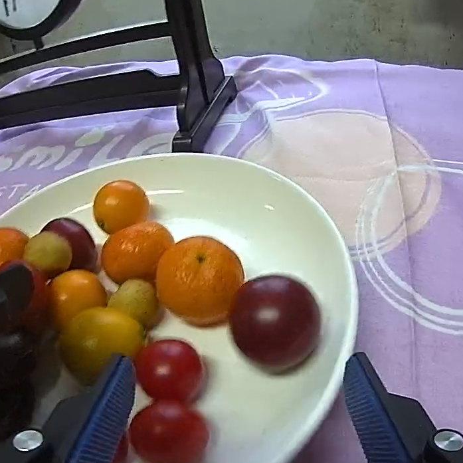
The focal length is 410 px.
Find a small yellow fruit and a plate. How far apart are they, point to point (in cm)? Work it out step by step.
Small yellow fruit: pixel (137, 296), depth ≈ 19.9 cm
Plate: pixel (262, 416), depth ≈ 16.5 cm
Difference in the image plane ≈ 7.8 cm
Depth difference = 19.9 - 16.5 = 3.4 cm
Distance = sqrt(difference in the image plane^2 + depth difference^2) = sqrt(7.8^2 + 3.4^2) = 8.5 cm
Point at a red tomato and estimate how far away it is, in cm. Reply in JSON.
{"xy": [170, 434], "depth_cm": 14.3}
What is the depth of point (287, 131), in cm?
33.0
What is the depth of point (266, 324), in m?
0.17
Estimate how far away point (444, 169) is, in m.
0.27
